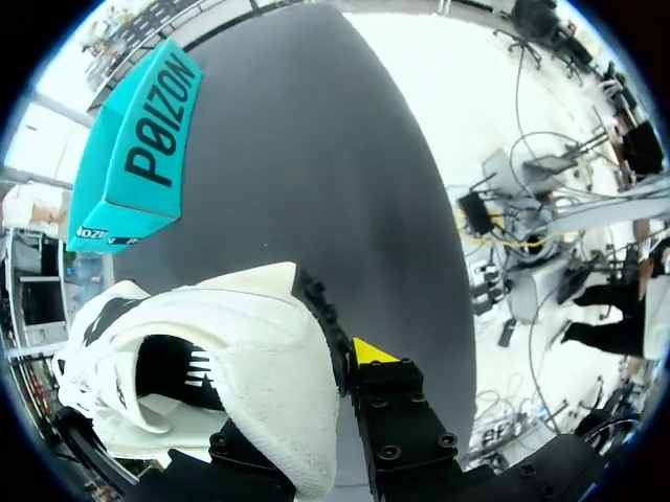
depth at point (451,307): 25.1 centimeters
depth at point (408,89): 100.1 centimeters
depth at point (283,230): 27.8 centimeters
